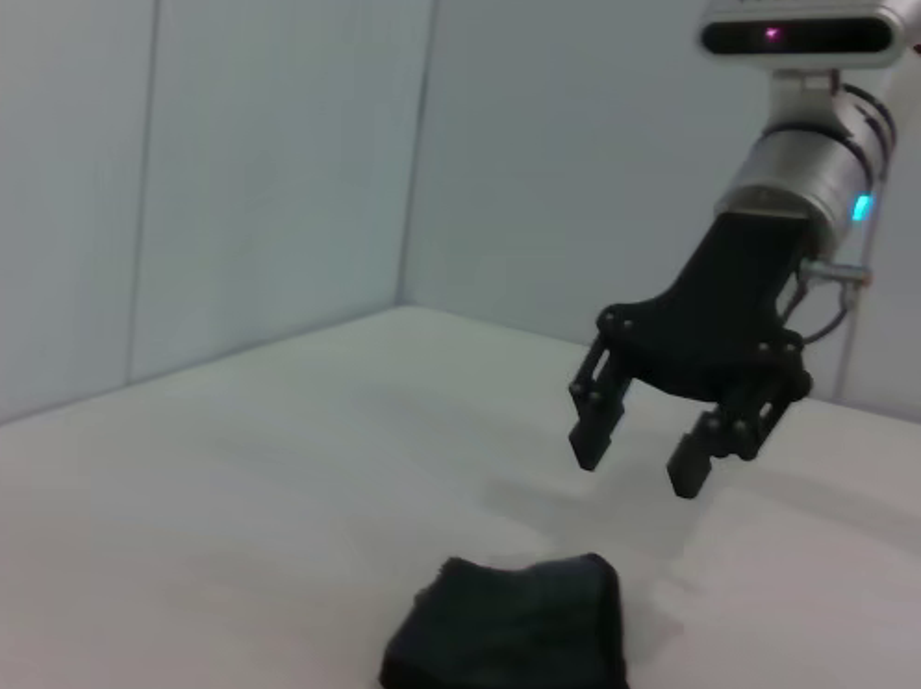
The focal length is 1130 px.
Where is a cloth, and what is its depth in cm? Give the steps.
Pixel: (514, 632)
Endpoints: (401, 624), (621, 624)
Span in pixels = 621 - 401 = 220 px
Real span ≈ 9.6 cm
Distance = focal length · real span / span in pixels = 1130 · 9.6 / 220 = 49.3 cm
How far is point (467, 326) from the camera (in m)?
1.028
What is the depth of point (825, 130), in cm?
52.8
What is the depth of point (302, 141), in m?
0.878
